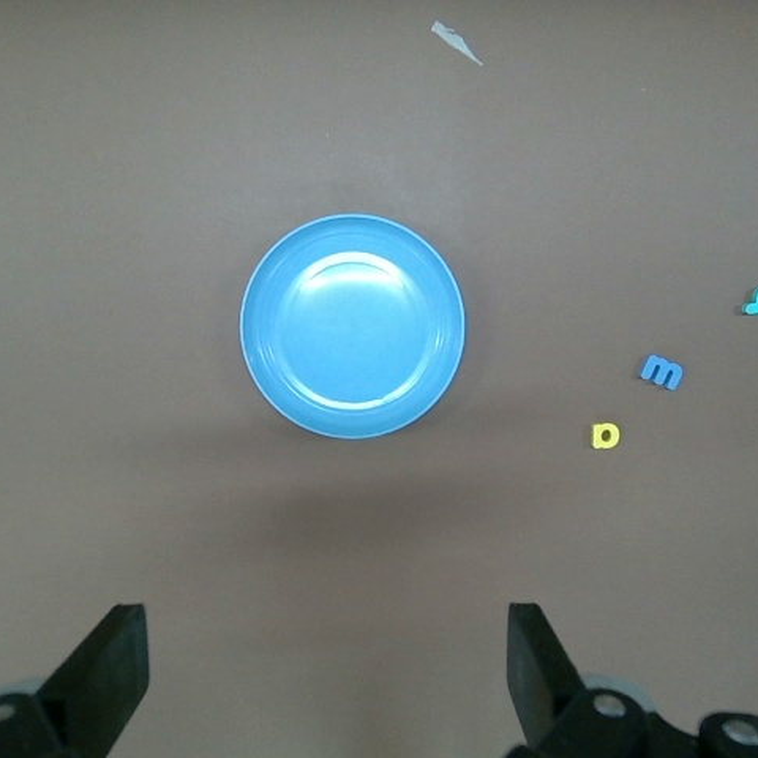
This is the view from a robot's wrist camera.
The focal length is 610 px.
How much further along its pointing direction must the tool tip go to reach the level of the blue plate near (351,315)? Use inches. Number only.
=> 15.7
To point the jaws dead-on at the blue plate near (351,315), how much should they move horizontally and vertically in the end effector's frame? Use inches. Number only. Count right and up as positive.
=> [-0.2, 3.6]
